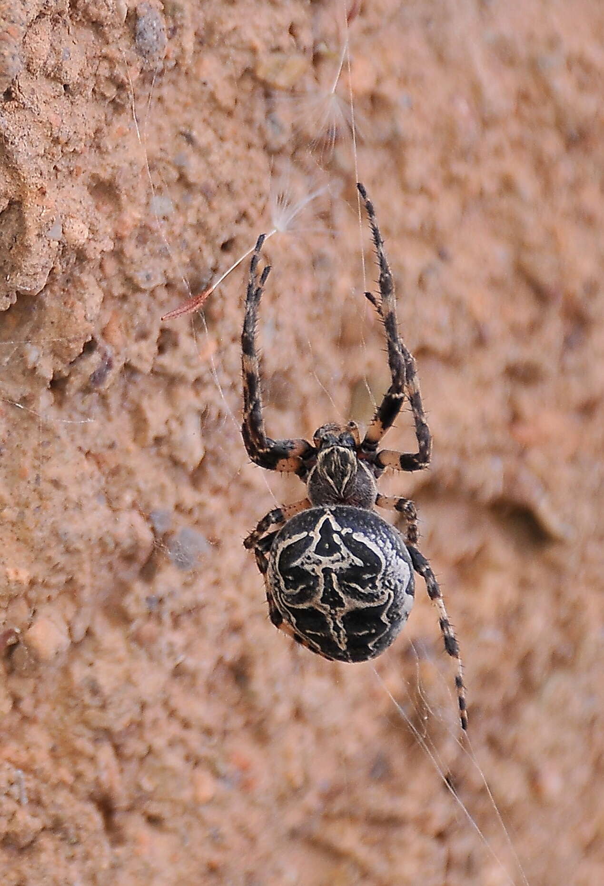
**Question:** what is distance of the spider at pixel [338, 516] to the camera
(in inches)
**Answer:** 3 inches.

